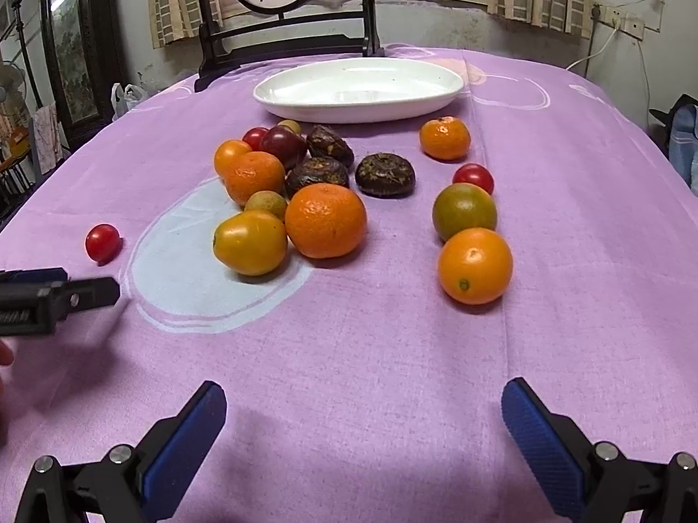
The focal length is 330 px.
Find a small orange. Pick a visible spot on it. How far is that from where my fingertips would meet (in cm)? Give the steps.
Where the fingertips would meet: pixel (368, 379), depth ~ 12.9 cm
Small orange: pixel (476, 263), depth ~ 14.2 cm
Forward = object depth - fingertip depth = 14.2 - 12.9 = 1.3 cm
Right of the fingertips ~ 4.8 cm
Down from the fingertips ~ -4.7 cm
Straight-line distance = sqrt(forward**2 + right**2 + down**2) = sqrt(1.3**2 + 4.8**2 + (-4.7)**2) = 6.8 cm
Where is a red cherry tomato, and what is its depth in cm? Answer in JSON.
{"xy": [257, 132], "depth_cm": 26.1}
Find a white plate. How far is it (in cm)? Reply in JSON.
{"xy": [347, 91], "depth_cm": 38.2}
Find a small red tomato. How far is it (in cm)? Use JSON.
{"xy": [472, 173], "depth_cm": 20.5}
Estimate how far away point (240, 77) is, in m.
0.507
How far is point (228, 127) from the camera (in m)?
0.331
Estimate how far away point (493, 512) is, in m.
0.096
